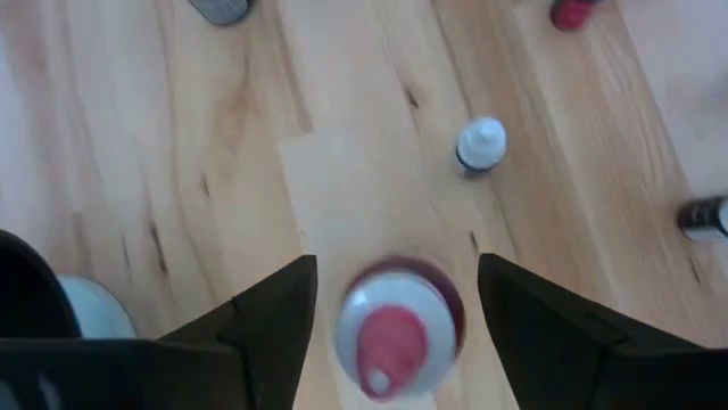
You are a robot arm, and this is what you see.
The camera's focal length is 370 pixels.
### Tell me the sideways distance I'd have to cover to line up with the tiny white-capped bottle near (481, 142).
3.1 cm to the right to line up with the tiny white-capped bottle near (481, 142).

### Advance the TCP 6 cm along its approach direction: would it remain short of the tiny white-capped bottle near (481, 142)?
no

